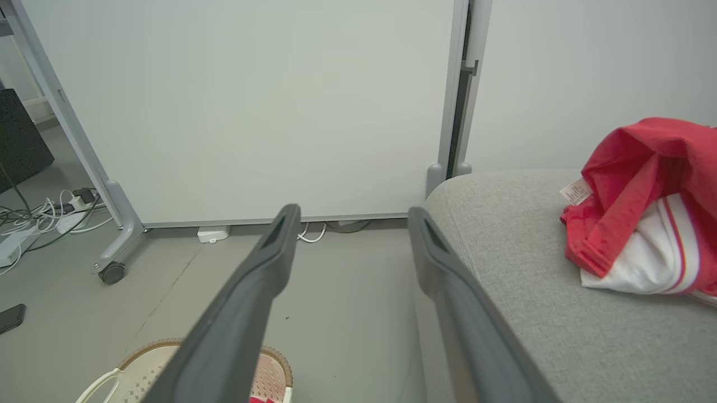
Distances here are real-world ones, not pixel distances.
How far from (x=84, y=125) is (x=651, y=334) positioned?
3.647 ft

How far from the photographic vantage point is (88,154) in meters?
0.732

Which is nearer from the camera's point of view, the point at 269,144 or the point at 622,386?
the point at 622,386

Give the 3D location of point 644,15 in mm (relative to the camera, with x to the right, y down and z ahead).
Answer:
(616, -394, 532)

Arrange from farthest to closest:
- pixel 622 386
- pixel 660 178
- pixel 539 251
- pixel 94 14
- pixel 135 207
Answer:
1. pixel 135 207
2. pixel 94 14
3. pixel 539 251
4. pixel 660 178
5. pixel 622 386

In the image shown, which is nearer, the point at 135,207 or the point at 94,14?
the point at 94,14

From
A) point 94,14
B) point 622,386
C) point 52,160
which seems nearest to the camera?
point 622,386

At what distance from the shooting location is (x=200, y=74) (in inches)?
24.54

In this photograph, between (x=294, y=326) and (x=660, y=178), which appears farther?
(x=294, y=326)

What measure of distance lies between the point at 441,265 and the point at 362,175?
694 millimetres

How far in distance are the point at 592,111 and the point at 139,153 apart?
3.908 feet

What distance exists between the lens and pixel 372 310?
25.49 inches

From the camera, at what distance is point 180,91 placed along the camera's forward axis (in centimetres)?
64.4

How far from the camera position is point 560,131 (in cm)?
68.6

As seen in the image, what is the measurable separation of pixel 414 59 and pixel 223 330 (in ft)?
2.178

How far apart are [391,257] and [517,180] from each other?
1.442 feet

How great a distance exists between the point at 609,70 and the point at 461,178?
489mm

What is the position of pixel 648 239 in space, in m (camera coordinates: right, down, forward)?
(0.251, 0.035, 0.221)

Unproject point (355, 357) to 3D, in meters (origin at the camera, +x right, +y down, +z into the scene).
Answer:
(-0.001, 0.325, 0.555)

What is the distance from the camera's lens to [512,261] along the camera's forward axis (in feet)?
0.953

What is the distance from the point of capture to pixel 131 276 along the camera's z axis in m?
0.774

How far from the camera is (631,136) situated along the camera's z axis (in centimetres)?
23.6

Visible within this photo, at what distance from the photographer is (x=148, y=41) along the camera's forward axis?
0.584 metres
